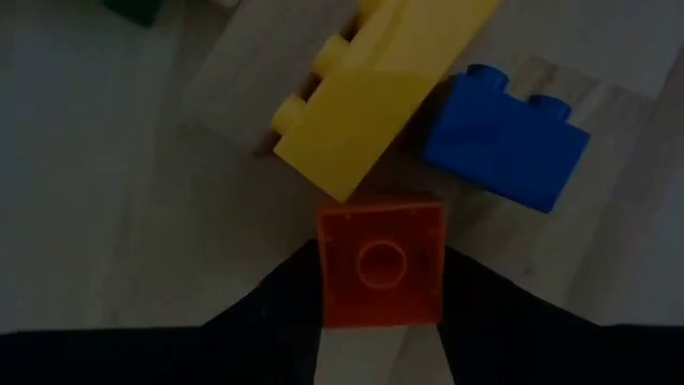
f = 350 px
Prompt: How long is it, the blue block at [504, 140]?
Response: 2.9 cm.

Prompt: What's the grasp width for the blue block at [504, 140]?
Response: 1.8 cm.

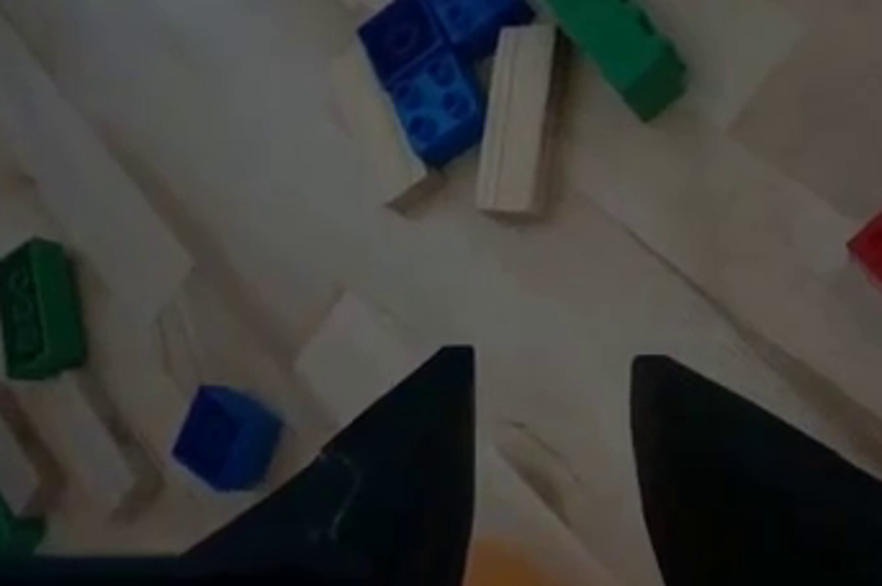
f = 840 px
Prompt: What's the grasp width for the small blue brick at [438, 104]?
Response: 3.1 cm.

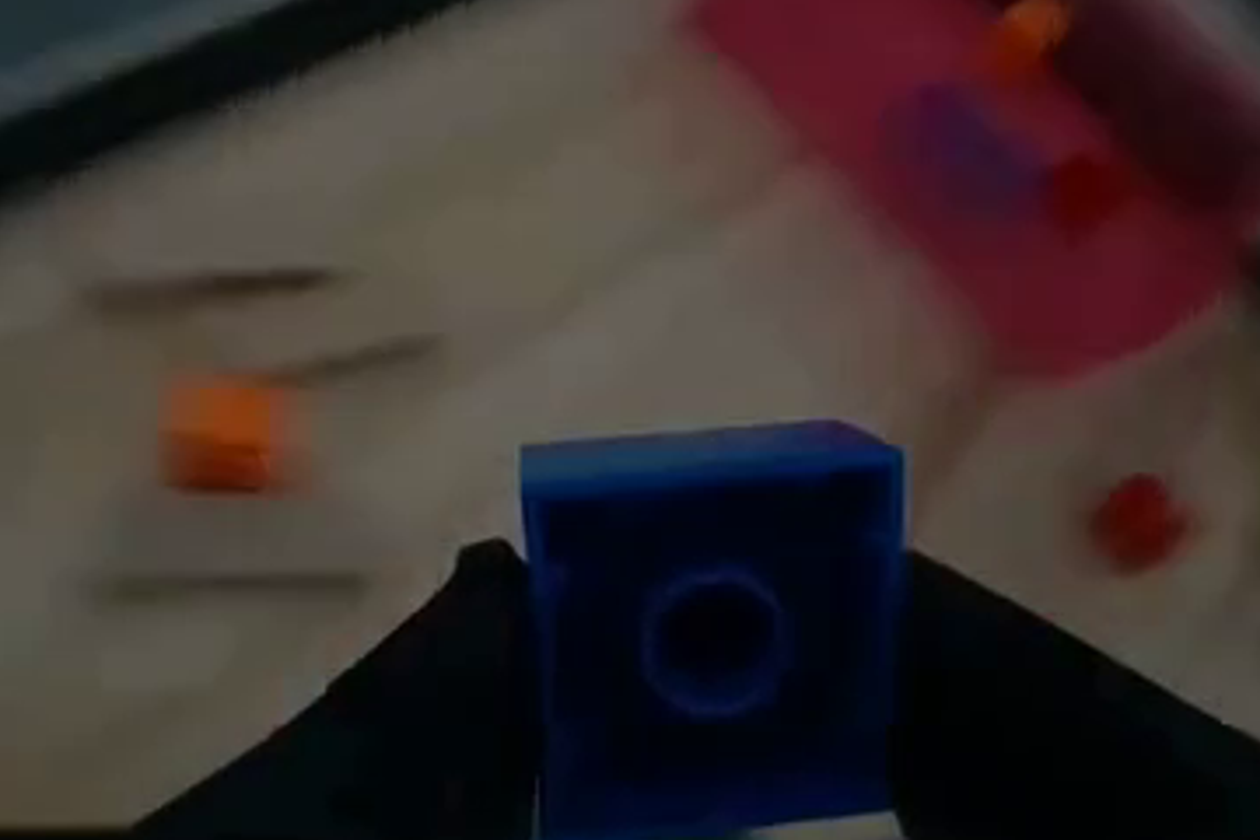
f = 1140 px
Prompt: What's the grasp width for the orange brick at [222, 414]?
Response: 3.4 cm.

